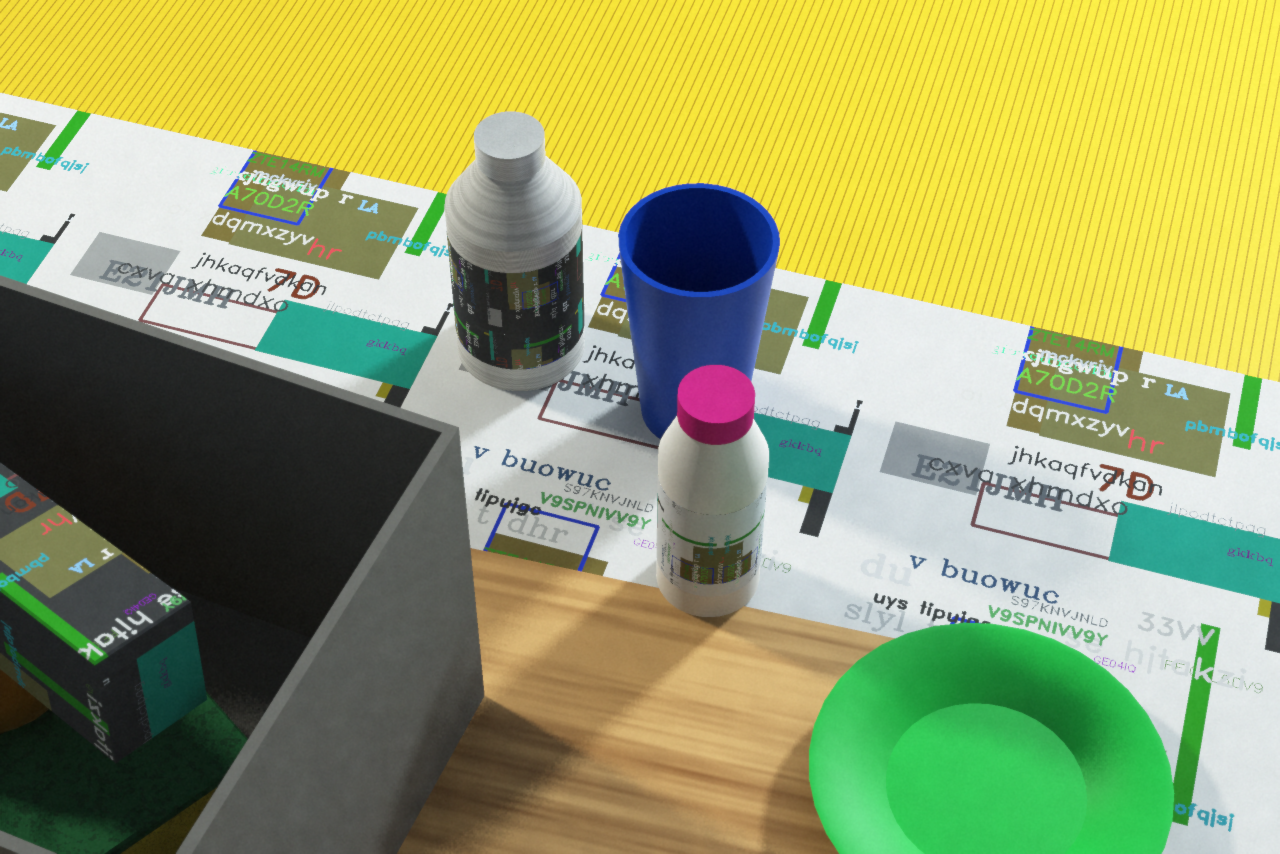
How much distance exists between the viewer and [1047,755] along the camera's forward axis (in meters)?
0.83

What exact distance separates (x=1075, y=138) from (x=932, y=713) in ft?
4.04

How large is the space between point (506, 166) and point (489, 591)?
0.18 m

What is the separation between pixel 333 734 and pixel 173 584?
209 millimetres

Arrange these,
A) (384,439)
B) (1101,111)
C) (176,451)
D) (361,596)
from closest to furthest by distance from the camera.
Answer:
1. (361,596)
2. (384,439)
3. (176,451)
4. (1101,111)

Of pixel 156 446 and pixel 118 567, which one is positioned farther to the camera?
pixel 156 446

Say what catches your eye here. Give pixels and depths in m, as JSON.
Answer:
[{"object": "plate", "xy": [987, 751], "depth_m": 0.836}, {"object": "cup", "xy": [694, 258], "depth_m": 0.924}]

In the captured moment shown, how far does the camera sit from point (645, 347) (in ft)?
2.95

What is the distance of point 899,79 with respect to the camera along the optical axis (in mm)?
2032

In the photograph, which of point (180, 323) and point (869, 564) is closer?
point (869, 564)

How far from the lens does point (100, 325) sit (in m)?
0.76

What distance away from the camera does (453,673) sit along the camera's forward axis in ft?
2.65

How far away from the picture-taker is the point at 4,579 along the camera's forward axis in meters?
0.70

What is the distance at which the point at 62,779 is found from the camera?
789mm

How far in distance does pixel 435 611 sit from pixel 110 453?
15.9cm

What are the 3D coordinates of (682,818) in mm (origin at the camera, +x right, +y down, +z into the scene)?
(17, 154, 821)

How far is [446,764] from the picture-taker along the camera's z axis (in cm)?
83.6

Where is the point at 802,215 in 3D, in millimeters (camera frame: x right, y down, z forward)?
(148, -193, 1908)
